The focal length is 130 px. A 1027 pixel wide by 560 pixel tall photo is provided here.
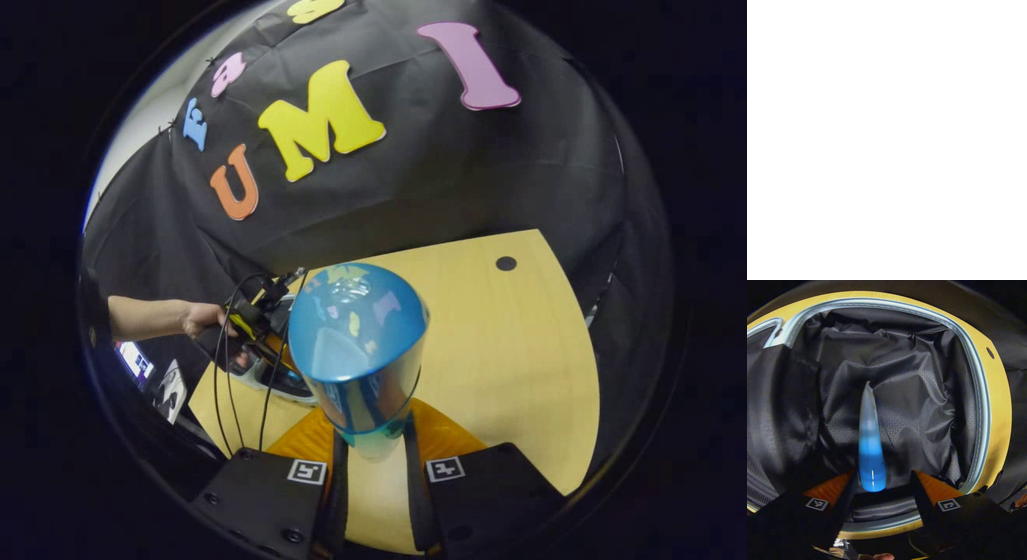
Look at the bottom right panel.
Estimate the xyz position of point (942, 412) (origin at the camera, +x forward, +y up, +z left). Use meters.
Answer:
(0.166, 0.012, -0.081)

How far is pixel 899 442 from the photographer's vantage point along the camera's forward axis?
0.500 ft

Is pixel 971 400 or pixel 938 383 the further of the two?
pixel 938 383

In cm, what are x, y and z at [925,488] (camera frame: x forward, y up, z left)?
(9.0, -7.0, -3.5)

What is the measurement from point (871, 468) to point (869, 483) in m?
0.02

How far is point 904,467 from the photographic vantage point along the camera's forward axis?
0.15m

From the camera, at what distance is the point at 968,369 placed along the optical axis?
12.4 centimetres

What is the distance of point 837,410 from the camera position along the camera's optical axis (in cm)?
13.0

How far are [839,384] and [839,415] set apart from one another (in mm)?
40

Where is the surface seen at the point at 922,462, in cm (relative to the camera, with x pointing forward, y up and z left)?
(16.2, -6.9, -5.1)

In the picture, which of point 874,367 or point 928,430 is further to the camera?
point 928,430

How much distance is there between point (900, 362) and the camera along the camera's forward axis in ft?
0.48

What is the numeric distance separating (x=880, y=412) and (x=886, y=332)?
0.440 feet

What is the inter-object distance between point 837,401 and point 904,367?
9.7cm

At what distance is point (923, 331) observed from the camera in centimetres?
13.3

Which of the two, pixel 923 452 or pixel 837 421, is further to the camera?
pixel 923 452

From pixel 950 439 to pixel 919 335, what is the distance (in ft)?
0.63

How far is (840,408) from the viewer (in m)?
0.13

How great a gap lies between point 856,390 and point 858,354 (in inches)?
2.09

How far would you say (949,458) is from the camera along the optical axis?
0.551ft

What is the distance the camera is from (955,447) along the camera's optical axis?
167 millimetres
